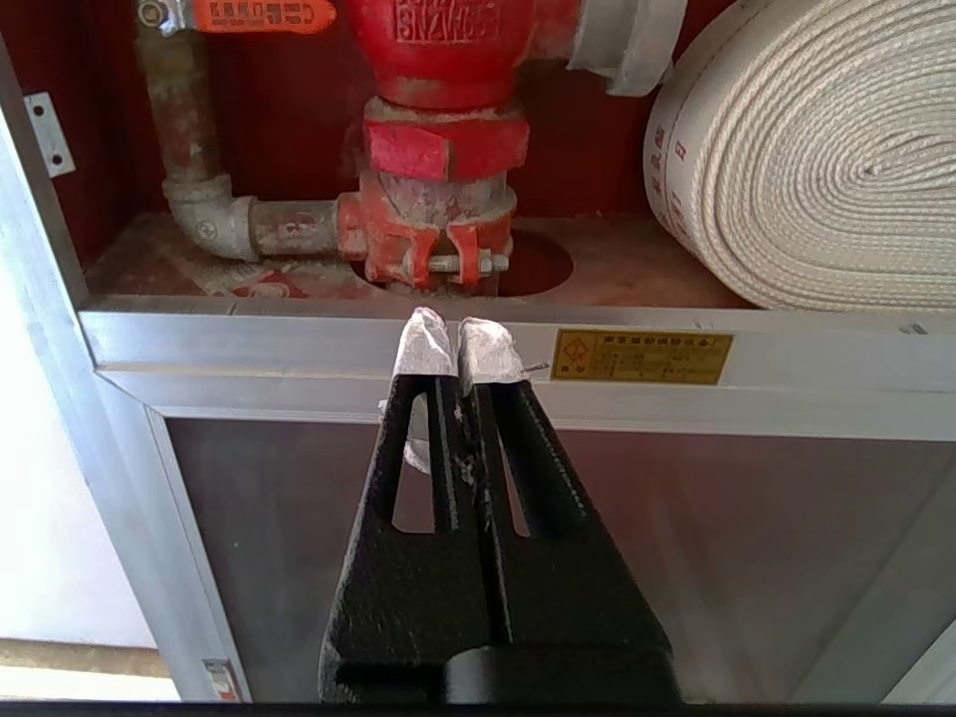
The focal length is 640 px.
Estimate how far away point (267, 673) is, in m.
0.581
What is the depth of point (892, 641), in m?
0.485
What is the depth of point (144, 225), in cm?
44.3
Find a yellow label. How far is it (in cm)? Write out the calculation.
Location: (640, 357)
Endpoints: (554, 354), (726, 359)
Span in pixels = sqrt((726 - 554)^2 + (359 - 354)^2) = 172 px
Actual span ≈ 9.3 cm
Depth = focal length * actual span / span in pixels = 640 * 9.3 / 172 = 34.6 cm
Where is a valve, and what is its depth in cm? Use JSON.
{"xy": [442, 150], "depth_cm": 33.1}
